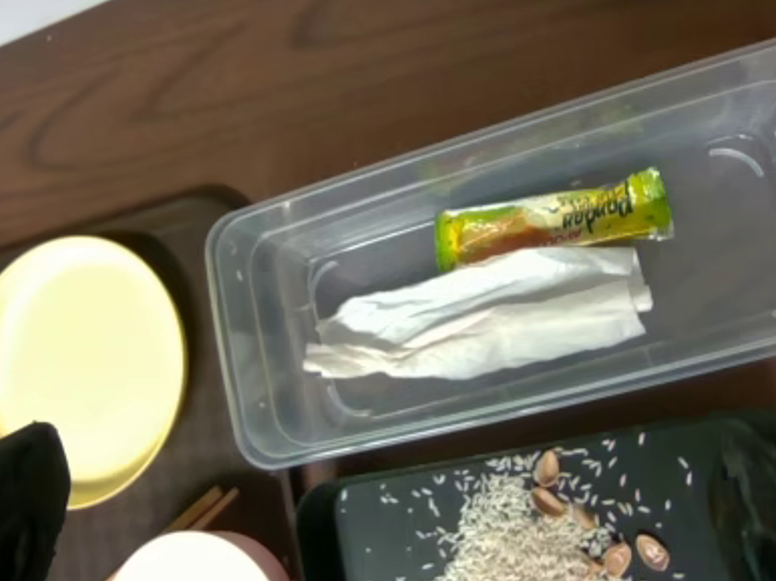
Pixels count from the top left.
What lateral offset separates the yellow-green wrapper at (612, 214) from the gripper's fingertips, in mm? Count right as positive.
128
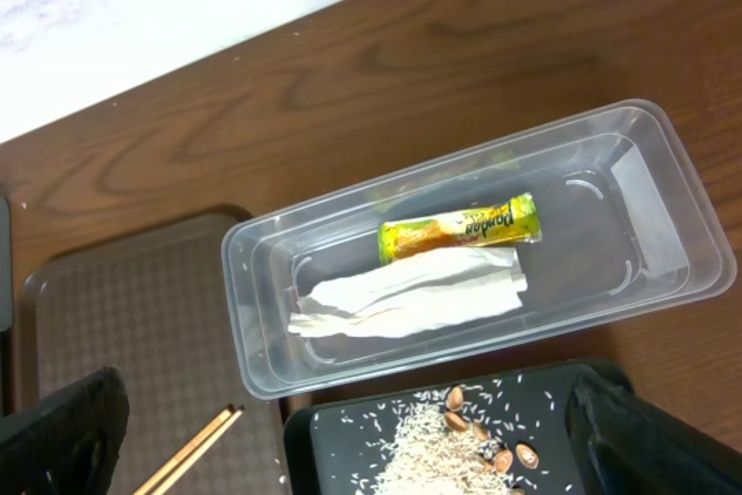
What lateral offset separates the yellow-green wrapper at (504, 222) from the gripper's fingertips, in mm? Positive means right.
132
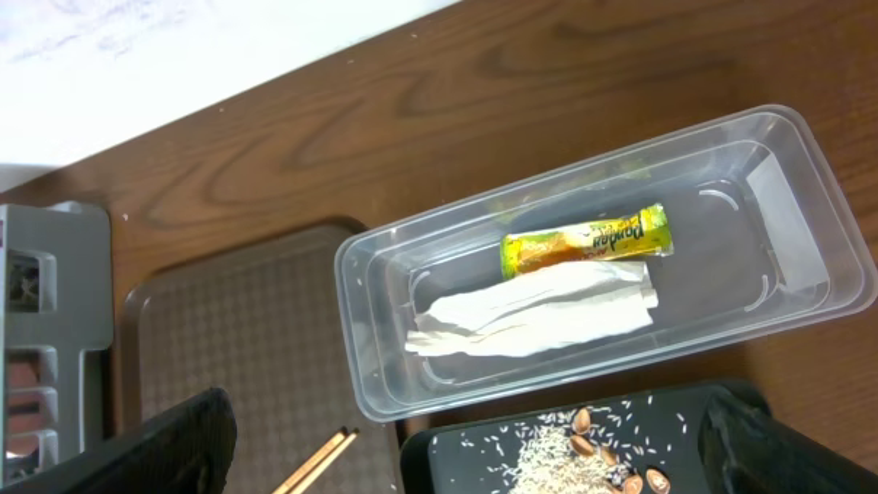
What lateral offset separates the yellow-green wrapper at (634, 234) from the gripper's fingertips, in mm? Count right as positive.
132
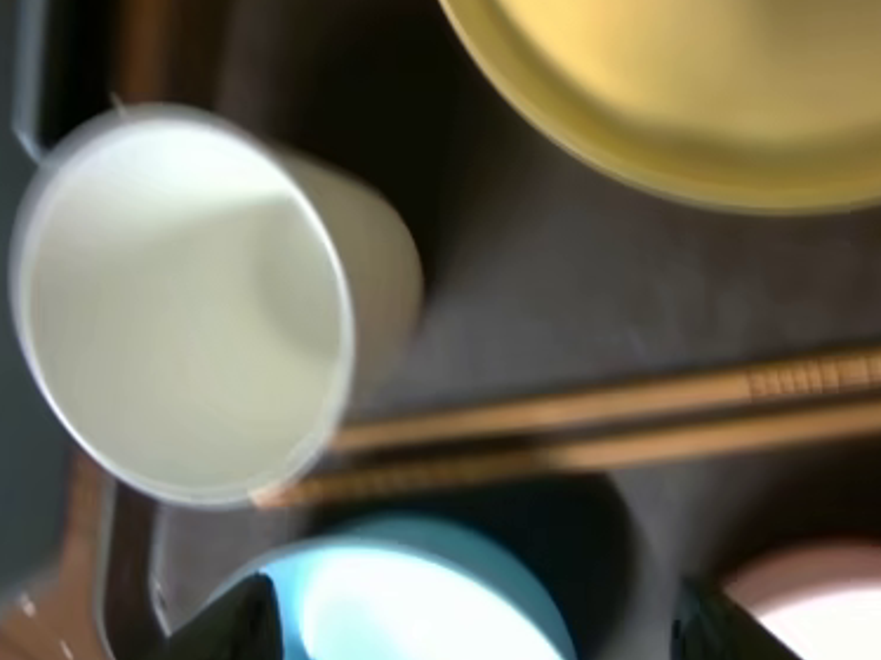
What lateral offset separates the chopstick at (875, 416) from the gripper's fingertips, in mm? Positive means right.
110
